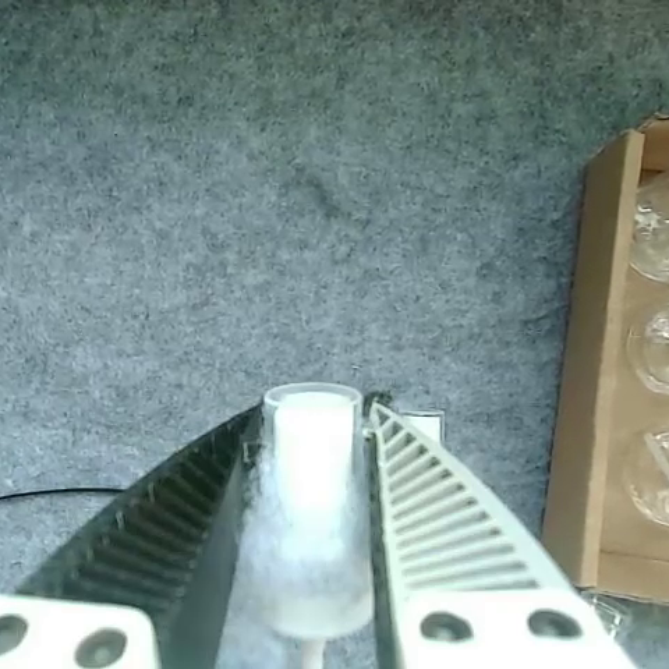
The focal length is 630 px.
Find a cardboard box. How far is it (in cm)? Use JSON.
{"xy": [600, 349], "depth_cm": 20.7}
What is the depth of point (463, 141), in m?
0.246
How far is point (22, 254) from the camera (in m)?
0.264
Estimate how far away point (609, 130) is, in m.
0.241
